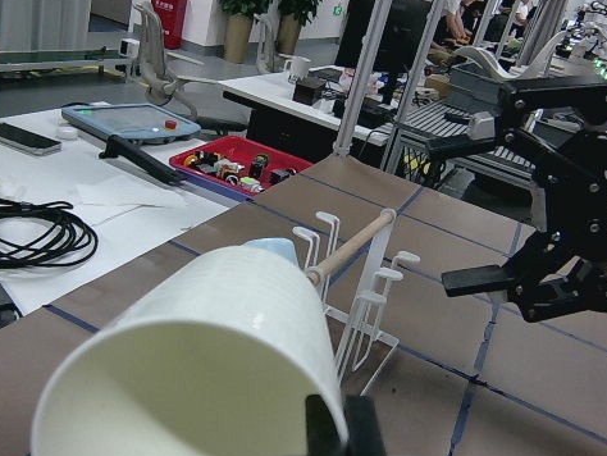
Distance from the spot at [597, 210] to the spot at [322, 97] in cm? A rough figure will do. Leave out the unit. 195
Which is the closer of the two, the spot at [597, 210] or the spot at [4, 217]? spot at [597, 210]
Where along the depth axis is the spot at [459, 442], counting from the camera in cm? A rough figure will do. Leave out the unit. 65
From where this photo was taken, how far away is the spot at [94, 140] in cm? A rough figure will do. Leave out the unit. 138
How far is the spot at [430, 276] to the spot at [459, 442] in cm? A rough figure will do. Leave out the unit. 39
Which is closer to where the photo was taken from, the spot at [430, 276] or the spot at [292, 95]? spot at [430, 276]
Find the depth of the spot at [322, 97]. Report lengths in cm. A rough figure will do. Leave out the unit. 223
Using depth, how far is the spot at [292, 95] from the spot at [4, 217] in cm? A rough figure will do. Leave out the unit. 145
